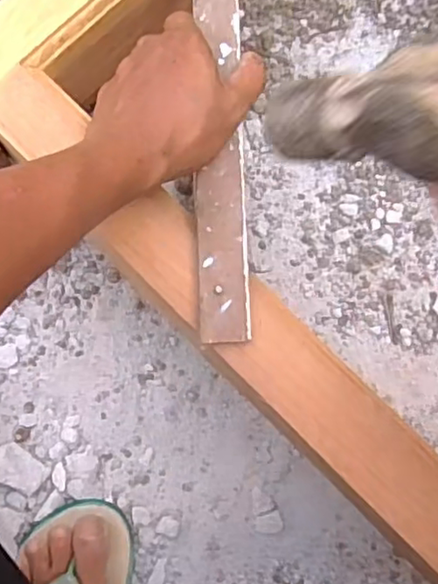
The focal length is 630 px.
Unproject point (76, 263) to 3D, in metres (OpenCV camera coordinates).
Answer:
(-0.133, -0.027, 0.578)

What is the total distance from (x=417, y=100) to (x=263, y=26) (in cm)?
47.3

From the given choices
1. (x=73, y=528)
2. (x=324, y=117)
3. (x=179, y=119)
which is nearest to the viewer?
(x=324, y=117)

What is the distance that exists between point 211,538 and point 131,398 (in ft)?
0.47

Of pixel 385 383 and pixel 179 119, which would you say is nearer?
pixel 179 119

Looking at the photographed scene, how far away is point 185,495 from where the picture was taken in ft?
1.89

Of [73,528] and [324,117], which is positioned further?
[73,528]

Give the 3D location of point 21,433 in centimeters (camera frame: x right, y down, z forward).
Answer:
(-18.2, 12.9, 57.5)

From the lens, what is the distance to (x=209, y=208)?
401 millimetres

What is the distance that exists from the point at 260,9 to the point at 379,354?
13.65 inches

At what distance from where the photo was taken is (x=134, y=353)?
0.57 meters

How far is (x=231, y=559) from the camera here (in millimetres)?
578

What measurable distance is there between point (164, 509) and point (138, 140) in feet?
1.18

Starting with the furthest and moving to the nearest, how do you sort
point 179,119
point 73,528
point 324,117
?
point 73,528
point 179,119
point 324,117

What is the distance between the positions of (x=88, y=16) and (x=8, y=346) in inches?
11.90

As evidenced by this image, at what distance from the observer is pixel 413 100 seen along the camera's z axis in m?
0.17

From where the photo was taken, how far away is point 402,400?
0.58m

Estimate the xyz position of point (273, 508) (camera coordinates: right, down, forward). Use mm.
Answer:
(47, 191, 573)

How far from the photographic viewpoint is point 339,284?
595 mm

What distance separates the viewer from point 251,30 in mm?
593

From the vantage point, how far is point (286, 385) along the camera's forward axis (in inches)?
15.83

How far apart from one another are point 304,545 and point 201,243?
0.33m

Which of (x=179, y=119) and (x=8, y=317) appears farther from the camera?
(x=8, y=317)
